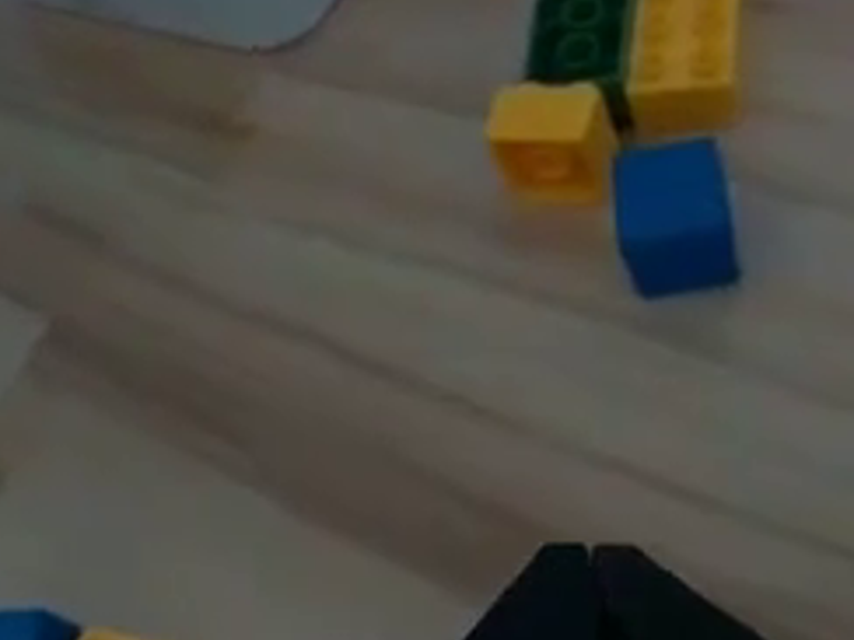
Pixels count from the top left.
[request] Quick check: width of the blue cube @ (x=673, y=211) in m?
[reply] That'd be about 0.030 m.
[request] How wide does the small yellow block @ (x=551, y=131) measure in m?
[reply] Best guess: 0.038 m.
